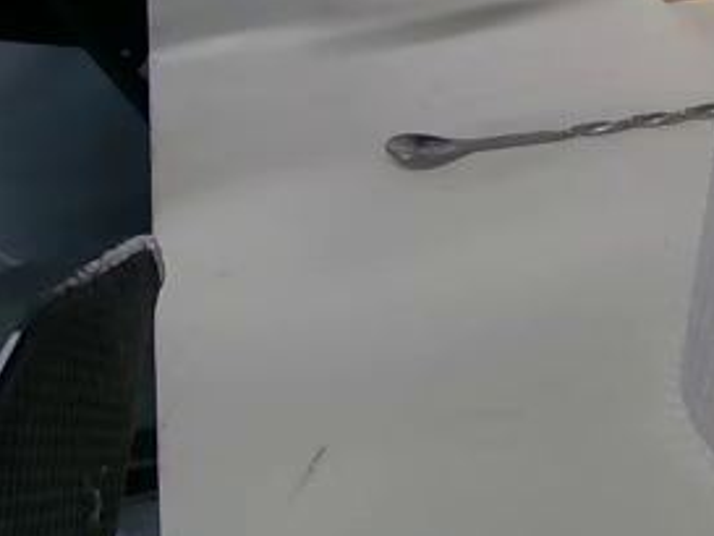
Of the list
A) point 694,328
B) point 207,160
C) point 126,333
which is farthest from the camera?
point 207,160

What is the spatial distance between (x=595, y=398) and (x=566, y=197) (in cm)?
8.2

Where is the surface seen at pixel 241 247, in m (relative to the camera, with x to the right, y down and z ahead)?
(-0.038, -0.007, 0.345)

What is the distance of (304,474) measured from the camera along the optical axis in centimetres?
28.7

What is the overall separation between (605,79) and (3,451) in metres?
0.351

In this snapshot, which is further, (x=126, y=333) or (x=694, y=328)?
(x=694, y=328)

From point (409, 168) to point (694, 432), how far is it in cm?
13.6

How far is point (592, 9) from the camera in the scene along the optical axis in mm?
421

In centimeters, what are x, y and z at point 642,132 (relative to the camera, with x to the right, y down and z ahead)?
(10.4, -5.0, 36.7)

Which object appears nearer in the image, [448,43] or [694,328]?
[694,328]

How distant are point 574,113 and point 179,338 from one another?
0.546ft

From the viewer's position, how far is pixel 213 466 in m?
0.292

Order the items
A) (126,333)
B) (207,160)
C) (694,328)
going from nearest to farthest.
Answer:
(126,333)
(694,328)
(207,160)

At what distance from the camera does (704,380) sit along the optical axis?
27.4 centimetres

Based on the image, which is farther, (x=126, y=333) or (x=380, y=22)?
(x=380, y=22)

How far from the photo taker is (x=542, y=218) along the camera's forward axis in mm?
343

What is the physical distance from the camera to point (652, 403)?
293 mm

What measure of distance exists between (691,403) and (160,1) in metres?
0.285

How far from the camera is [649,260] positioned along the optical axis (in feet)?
1.072

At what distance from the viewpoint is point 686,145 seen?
36.1 centimetres

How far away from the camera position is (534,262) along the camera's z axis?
0.330 meters

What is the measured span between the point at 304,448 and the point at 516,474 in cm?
5.9

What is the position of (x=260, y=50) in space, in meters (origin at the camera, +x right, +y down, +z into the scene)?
(-0.039, -0.089, 0.417)
